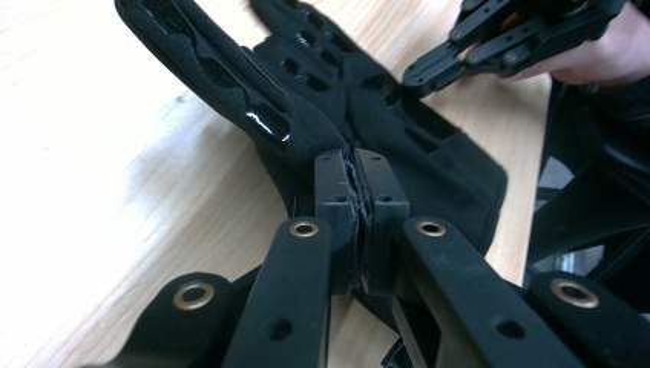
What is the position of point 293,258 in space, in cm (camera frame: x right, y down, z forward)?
(-0.6, 1.5, 6.7)

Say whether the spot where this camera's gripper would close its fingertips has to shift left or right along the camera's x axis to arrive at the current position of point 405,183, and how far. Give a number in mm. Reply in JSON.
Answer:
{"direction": "right", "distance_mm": 36}

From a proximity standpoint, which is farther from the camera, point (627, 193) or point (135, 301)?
point (627, 193)

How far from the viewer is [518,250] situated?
0.762ft

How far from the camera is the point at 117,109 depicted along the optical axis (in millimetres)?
159

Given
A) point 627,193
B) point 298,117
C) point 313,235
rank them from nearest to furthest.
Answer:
point 313,235
point 298,117
point 627,193

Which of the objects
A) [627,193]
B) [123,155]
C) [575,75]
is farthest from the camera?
[627,193]

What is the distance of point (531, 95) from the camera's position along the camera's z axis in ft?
1.13

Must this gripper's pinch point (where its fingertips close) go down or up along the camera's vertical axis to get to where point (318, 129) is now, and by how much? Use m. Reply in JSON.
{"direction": "up", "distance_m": 0.023}

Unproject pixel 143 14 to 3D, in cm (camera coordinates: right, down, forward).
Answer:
(-5.6, -5.2, 10.2)

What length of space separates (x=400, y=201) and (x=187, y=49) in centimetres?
8.1

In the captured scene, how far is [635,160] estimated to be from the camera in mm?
318

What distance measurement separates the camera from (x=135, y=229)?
0.14 m

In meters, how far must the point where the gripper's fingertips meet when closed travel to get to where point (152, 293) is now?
0.09

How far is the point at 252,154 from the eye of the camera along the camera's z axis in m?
0.18

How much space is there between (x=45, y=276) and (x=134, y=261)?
1.13 inches

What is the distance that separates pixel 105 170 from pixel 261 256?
0.08m

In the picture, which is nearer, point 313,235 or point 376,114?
point 313,235

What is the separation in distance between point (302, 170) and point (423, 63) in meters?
0.15

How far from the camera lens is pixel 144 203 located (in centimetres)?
14.6

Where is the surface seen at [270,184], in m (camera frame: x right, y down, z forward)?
(-0.029, 0.000, 0.175)

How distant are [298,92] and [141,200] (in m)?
0.10

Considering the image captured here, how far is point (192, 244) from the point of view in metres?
0.15

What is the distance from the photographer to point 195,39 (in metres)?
0.11

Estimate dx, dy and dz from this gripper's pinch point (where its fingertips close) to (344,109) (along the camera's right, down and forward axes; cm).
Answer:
(0.2, -4.8, 9.5)

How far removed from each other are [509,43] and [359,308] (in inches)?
7.42
